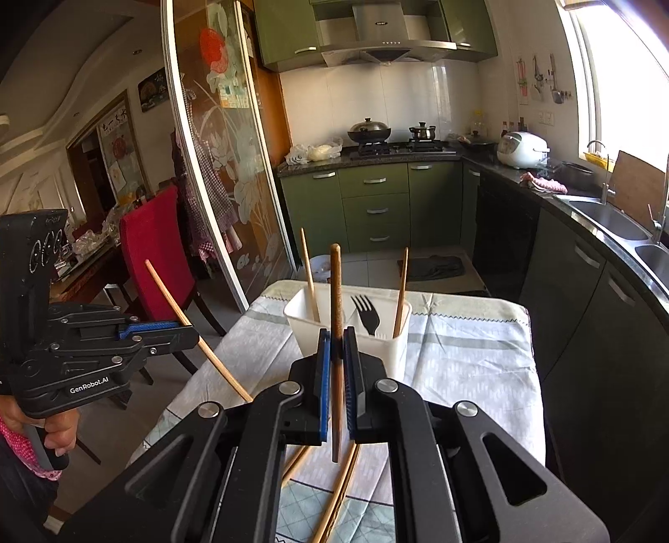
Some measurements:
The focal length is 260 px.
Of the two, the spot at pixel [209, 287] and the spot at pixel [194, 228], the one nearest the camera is the spot at pixel [194, 228].
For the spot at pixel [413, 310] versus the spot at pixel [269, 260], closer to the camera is the spot at pixel [413, 310].
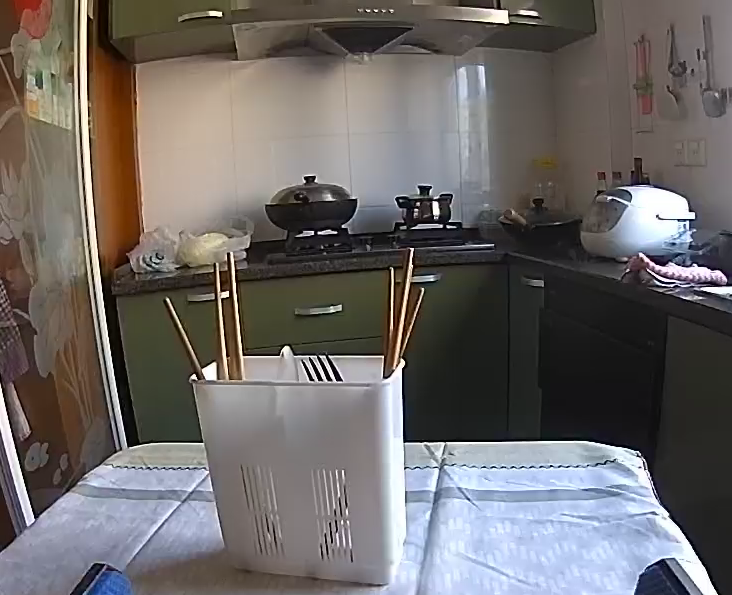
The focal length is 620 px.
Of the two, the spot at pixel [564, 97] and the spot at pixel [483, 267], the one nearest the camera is the spot at pixel [483, 267].
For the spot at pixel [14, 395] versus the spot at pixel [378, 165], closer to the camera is the spot at pixel [14, 395].
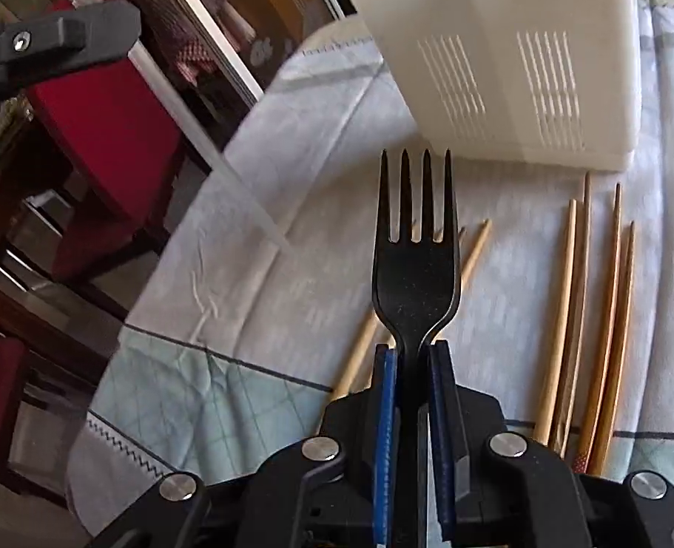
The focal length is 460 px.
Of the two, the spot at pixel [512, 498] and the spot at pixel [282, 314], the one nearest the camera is the spot at pixel [512, 498].
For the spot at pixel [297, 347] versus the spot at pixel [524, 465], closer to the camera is the spot at pixel [524, 465].
